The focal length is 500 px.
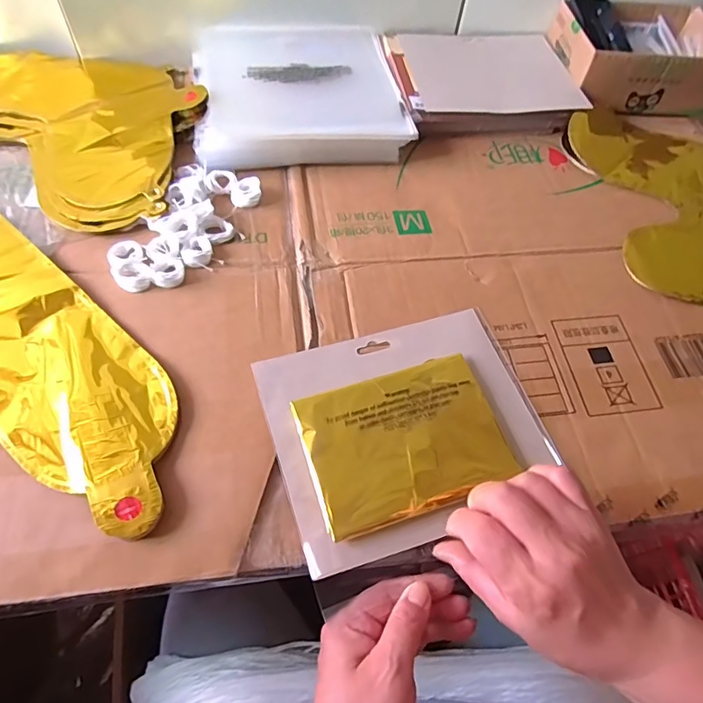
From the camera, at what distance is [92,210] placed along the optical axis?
45.4cm

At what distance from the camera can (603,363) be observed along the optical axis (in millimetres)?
421

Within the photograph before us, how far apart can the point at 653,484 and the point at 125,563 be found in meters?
0.373

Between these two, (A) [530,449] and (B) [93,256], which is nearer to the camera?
(A) [530,449]

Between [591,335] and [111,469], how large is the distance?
1.290 feet

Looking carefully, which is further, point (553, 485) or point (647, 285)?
point (647, 285)

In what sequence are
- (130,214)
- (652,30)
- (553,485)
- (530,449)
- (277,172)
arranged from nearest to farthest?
(553,485), (530,449), (130,214), (277,172), (652,30)

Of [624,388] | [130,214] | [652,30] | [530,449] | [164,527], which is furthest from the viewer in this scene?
[652,30]

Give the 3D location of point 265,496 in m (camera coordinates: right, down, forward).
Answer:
(-0.059, 0.099, 0.342)

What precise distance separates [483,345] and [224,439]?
0.723 feet

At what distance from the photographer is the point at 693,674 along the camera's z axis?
0.855ft

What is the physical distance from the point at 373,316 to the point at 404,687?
26.3 cm

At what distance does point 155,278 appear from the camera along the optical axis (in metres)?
0.417

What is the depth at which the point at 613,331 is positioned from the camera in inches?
17.25

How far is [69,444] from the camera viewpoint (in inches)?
13.42

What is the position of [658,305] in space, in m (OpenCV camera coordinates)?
(0.280, -0.042, 0.455)

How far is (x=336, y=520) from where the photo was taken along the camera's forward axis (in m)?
0.320

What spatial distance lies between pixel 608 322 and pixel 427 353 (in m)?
0.170

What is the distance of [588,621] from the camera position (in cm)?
25.8

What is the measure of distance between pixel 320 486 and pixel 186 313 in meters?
0.185

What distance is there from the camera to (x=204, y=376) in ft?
1.248

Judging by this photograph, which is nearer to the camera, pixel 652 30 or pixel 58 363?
pixel 58 363

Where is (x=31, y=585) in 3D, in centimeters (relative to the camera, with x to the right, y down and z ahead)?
(-19.5, 14.3, 30.5)
